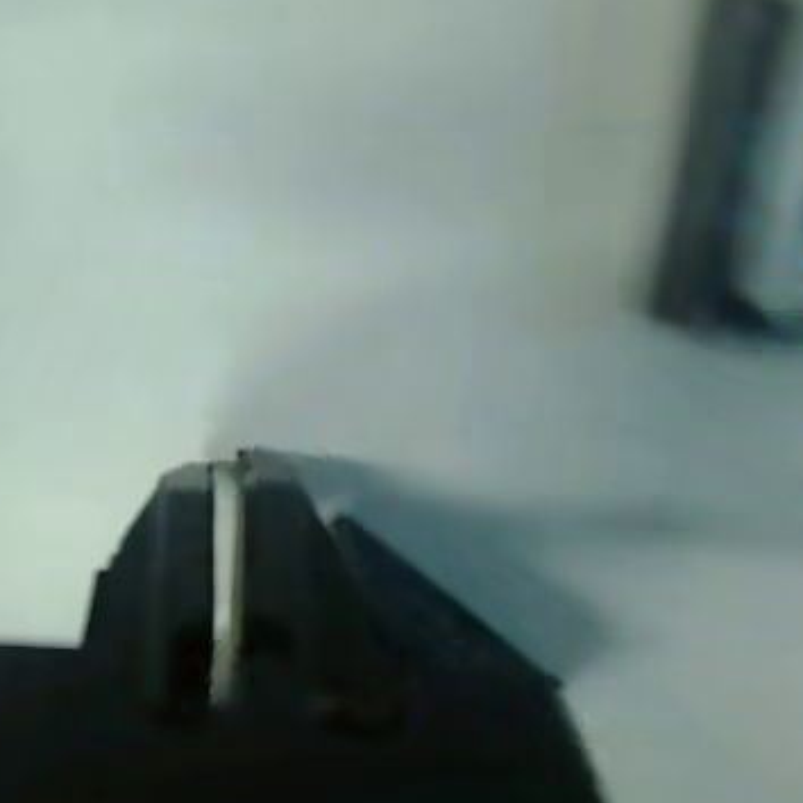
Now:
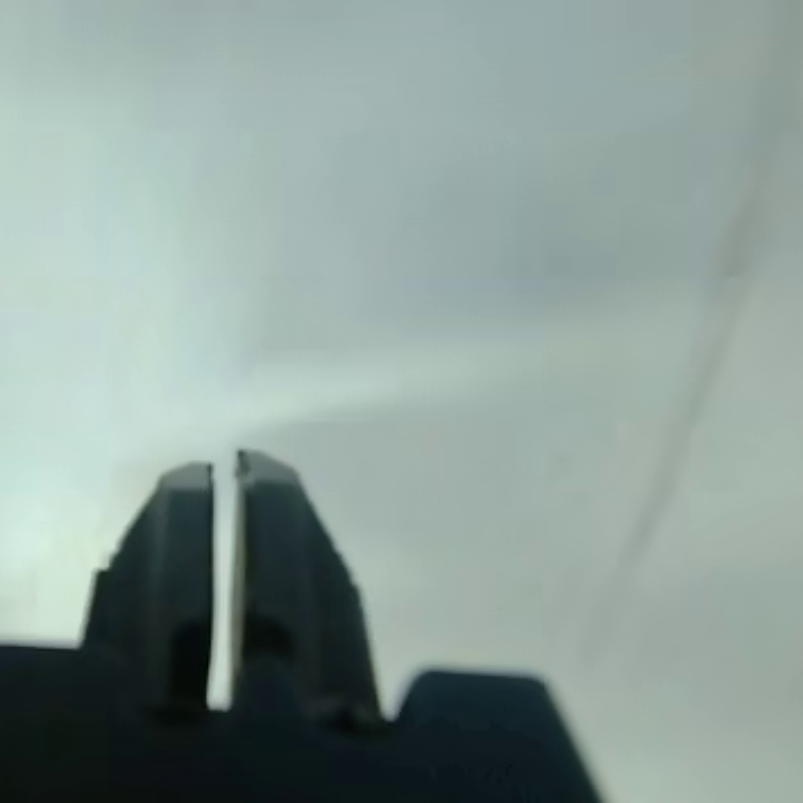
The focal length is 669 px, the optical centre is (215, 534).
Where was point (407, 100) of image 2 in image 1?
out of view
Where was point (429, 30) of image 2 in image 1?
out of view
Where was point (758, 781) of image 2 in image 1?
out of view
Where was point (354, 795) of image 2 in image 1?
on the gripper
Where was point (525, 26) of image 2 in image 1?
out of view
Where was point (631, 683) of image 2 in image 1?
out of view
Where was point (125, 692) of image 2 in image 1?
on the gripper
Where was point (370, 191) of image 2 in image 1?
out of view
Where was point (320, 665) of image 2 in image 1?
on the gripper
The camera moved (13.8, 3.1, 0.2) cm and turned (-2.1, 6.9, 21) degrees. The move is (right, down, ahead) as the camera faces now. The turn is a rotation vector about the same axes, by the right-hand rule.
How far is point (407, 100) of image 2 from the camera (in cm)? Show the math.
Match in image 1: out of view, so can't triangulate
Depth by eye ≈ 12.6 cm
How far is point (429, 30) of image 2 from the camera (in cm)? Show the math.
Match in image 1: out of view, so can't triangulate
Depth by eye ≈ 12.1 cm
